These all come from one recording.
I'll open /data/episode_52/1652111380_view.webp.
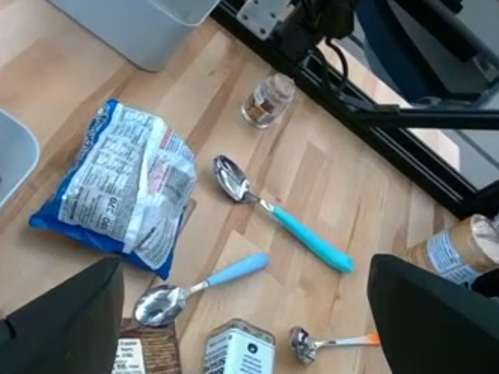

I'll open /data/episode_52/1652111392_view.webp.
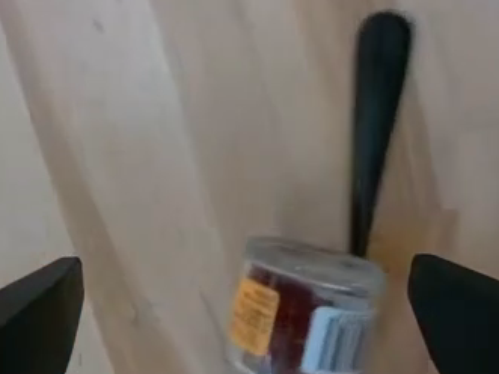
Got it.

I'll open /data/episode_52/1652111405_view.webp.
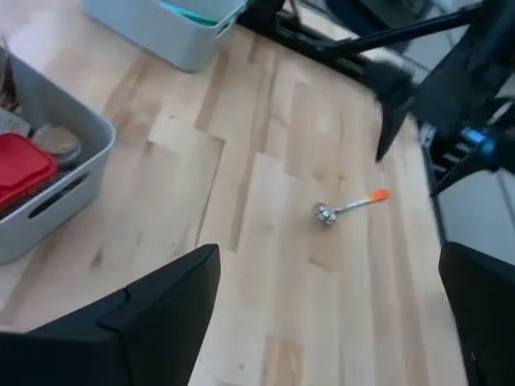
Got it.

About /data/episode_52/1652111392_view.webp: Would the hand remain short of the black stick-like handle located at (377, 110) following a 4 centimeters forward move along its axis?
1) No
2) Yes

2

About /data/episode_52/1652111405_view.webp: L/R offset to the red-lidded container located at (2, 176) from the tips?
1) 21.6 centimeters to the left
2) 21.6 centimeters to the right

1

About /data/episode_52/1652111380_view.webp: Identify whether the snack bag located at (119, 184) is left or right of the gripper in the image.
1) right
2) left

2

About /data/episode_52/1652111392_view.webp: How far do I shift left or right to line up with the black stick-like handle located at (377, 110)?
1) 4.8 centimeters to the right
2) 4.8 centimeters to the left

1

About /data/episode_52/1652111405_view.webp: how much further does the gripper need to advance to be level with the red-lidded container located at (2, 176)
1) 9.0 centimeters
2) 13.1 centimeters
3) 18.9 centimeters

2

